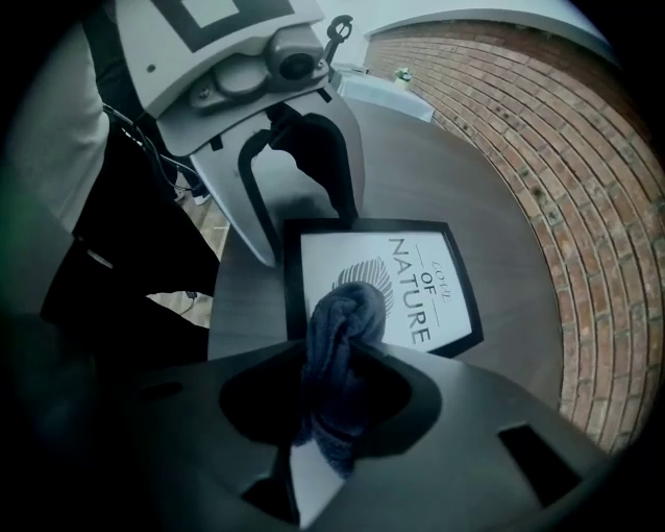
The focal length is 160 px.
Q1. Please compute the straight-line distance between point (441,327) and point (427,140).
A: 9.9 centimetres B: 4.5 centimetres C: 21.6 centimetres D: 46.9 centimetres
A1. D

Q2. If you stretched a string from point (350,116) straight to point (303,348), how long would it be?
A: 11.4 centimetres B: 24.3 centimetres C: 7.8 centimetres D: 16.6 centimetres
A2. D

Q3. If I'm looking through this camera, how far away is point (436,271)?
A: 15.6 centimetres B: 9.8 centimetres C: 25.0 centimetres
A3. A

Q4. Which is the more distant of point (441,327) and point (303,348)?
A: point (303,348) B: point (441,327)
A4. B

